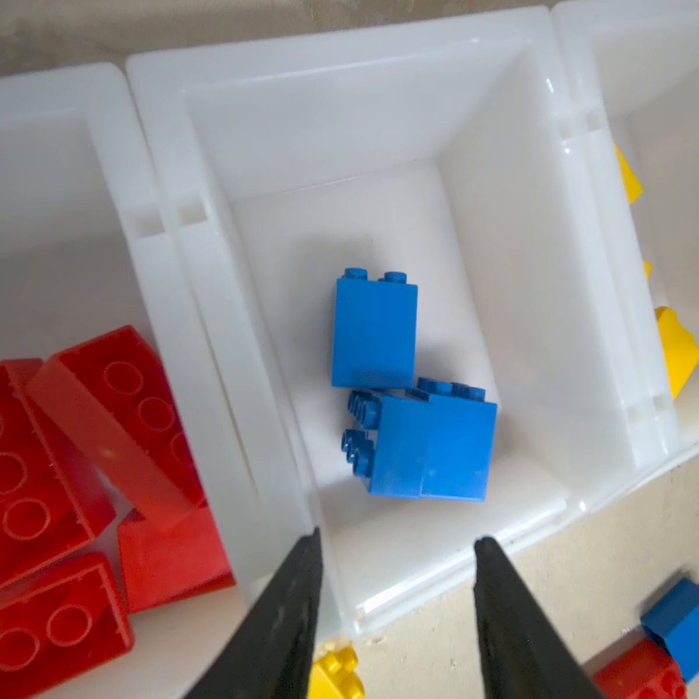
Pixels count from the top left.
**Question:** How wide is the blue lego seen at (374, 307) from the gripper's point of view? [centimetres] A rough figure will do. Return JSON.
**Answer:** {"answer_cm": 3}

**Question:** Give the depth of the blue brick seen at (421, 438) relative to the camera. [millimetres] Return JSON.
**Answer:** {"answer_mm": 138}

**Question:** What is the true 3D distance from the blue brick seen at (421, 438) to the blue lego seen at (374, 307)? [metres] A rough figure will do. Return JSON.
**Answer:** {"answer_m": 0.05}

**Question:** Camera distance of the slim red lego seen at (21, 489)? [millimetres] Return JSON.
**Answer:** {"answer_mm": 131}

